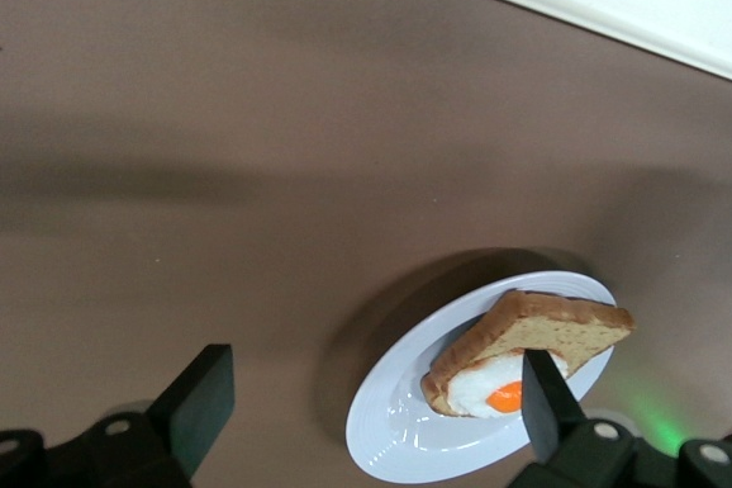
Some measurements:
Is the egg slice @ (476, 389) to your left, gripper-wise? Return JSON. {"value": false}
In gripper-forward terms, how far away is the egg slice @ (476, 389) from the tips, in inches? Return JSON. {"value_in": 6.7}
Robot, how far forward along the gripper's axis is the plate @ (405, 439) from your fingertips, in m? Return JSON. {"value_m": 0.192}
